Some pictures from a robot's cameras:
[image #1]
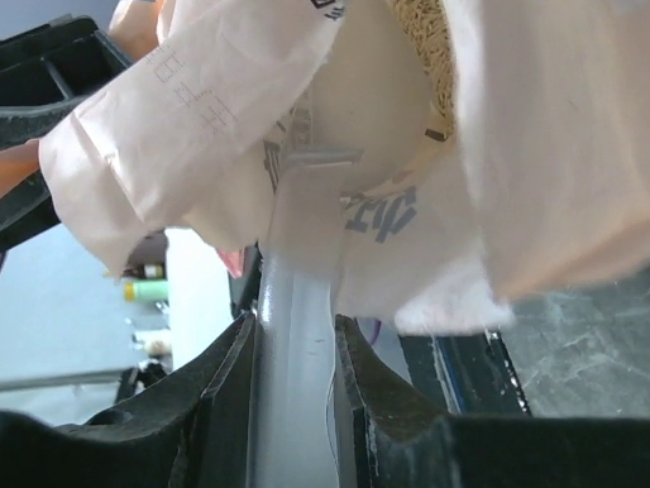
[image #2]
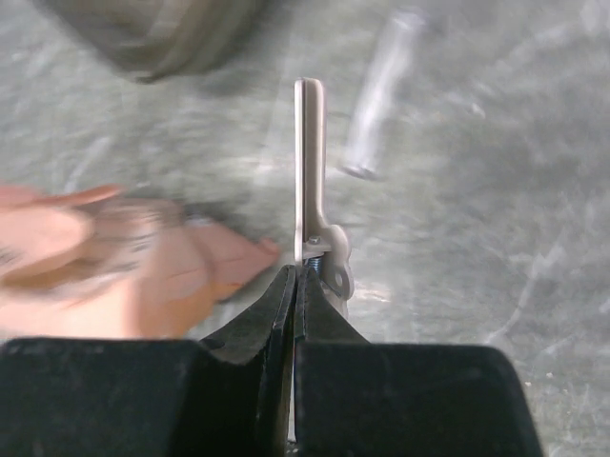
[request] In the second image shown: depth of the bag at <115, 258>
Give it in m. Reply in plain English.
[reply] Close to 0.278 m.
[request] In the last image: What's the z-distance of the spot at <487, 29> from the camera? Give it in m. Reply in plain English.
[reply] I'd estimate 0.255 m.
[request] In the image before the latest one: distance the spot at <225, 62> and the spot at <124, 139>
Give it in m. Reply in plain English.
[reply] About 0.031 m apart.
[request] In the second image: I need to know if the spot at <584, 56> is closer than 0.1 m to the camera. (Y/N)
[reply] N.
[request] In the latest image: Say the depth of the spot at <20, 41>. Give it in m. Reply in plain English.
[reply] It's about 0.460 m away.
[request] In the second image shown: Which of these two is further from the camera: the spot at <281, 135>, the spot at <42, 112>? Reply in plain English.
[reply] The spot at <42, 112> is further away.
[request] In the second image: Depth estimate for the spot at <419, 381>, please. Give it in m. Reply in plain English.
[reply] 0.032 m.
